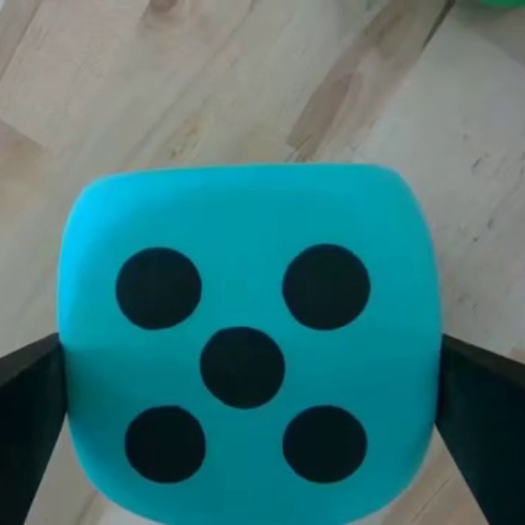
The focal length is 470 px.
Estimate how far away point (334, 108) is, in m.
0.163
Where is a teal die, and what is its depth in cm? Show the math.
Location: (251, 315)
Edges: (65, 349), (439, 341)
Apparent span = √((439 - 65)² + (349 - 341)²) = 374 px
Actual span ≈ 7.5 cm
Depth = focal length · actual span / apparent span = 470 · 7.5 / 374 = 9.4 cm
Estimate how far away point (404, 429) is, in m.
0.094
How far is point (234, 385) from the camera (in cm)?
9.5
